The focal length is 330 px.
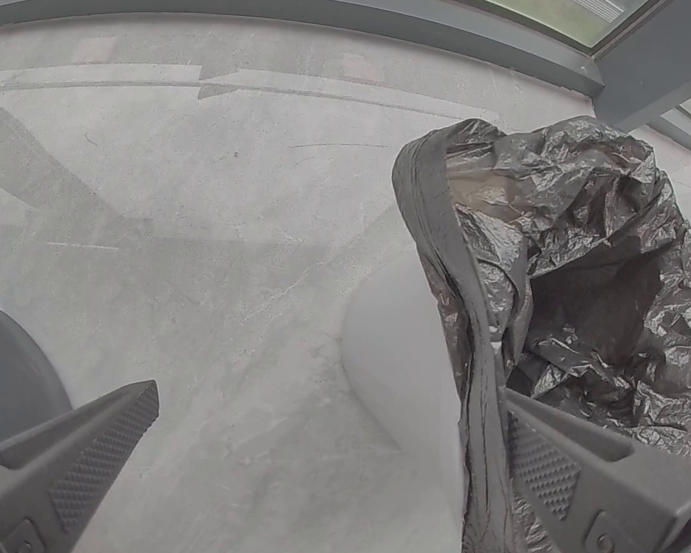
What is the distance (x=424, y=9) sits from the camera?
0.361 metres

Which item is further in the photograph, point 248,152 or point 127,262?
point 248,152

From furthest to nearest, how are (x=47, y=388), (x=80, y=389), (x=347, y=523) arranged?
(x=347, y=523)
(x=80, y=389)
(x=47, y=388)

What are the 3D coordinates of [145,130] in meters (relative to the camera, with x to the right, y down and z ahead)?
(-0.221, -0.158, 0.298)

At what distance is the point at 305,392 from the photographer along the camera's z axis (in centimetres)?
32.1

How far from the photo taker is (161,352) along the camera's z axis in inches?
11.29

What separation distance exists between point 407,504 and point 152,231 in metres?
0.405

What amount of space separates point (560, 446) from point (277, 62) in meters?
0.432

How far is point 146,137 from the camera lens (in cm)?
29.7

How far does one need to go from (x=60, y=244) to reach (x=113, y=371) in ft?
0.471

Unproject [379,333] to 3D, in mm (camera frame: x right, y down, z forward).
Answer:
(36, 59, 343)

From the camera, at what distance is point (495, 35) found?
393mm

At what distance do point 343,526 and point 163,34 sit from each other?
0.623m

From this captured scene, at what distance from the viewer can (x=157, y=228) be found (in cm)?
29.5

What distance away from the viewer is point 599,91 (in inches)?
18.87

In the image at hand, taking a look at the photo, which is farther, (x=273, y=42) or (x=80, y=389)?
(x=273, y=42)

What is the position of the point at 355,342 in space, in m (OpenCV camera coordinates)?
(0.010, 0.067, 0.337)

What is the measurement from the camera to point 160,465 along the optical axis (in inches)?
10.85

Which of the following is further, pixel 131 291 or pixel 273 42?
pixel 273 42

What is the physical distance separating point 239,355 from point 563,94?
666 millimetres

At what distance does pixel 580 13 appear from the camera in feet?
1.295

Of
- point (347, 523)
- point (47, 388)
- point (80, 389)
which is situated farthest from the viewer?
point (347, 523)

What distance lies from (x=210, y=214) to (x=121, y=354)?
0.167 meters
